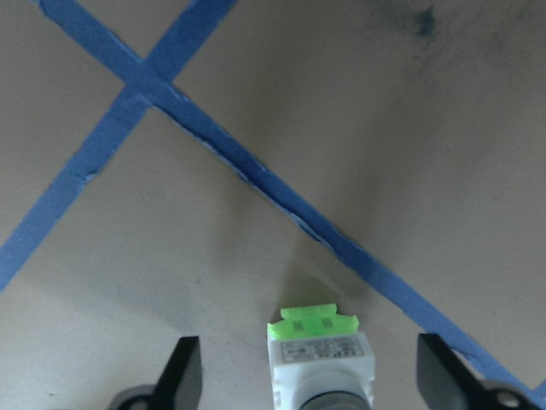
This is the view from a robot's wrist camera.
(1) From the camera's point of view, which is nearer: the spot at 381,368 or the point near 319,360?
Solution: The point near 319,360.
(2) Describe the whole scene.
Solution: Strips of blue tape cross each other on a plain grey-brown surface, which has a dark smudge on it. Near the bottom edge is a white object with a printed label and a bright green piece at one end. Dark gripper fingers show on either side of it.
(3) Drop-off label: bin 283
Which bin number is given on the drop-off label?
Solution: 283
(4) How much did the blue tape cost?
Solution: Can't tell from the photo
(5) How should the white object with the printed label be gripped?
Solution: Gently, by its two opposite sides
(6) What's the depth to the spot at 151,287?
Solution: 15.8 cm.
(7) Need the farther of the spot at 57,121 and the spot at 113,337 from the camera.
Solution: The spot at 113,337.
(8) is the spot at 141,62 further away than 7 cm from cam
Return a boolean.
Solution: True
